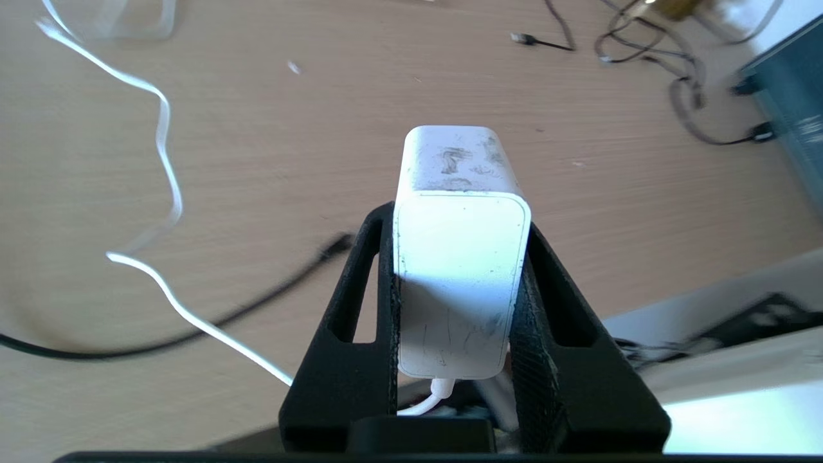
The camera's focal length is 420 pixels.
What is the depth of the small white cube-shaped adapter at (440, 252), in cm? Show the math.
Real span: about 3.1 cm
Edges: (393, 252), (524, 252)
Span in the image = 524 - 393 = 131 px
Distance from the camera = focal length * real span / span in the image = 420 * 3.1 / 131 = 9.9 cm
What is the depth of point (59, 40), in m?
0.337
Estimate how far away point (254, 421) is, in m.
0.297
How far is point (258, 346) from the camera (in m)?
0.314
